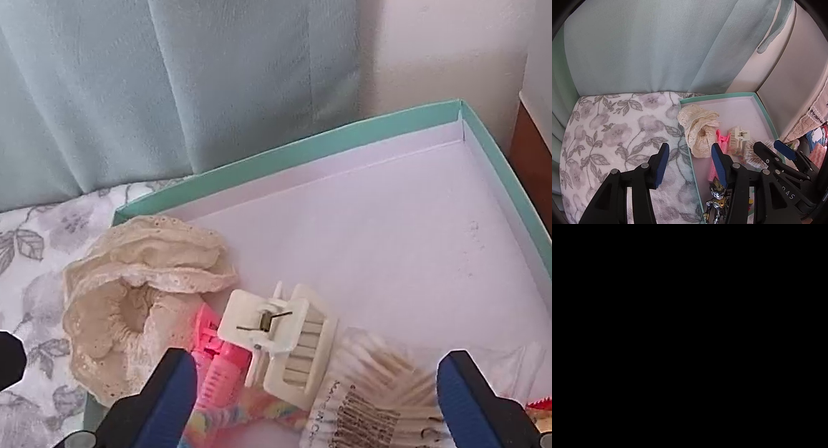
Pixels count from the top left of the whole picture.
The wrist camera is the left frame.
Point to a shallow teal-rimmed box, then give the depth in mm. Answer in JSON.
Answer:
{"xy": [413, 221], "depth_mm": 224}

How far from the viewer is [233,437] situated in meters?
0.185

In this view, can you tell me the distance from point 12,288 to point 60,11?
0.213 meters

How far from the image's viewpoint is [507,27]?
250 mm

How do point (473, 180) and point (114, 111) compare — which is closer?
point (473, 180)

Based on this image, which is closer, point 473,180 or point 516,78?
point 473,180

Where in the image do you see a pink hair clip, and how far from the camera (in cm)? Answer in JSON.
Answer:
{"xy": [216, 364], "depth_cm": 19.0}

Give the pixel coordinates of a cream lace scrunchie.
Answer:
[134, 298]

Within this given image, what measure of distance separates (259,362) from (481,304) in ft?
0.337

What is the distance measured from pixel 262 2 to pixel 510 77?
0.608ft

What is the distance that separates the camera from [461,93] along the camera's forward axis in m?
0.294

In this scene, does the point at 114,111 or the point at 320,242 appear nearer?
the point at 320,242

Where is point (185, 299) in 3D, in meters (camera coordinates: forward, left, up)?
(0.211, 0.045, -0.037)

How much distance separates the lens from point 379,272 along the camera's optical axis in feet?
0.699

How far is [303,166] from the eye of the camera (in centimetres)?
26.1

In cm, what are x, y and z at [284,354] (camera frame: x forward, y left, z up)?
(17.1, -0.3, -5.2)

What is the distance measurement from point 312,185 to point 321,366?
117 mm

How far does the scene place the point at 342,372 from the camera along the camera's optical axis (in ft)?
0.545

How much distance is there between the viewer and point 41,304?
289 mm

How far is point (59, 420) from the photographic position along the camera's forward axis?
0.223 meters
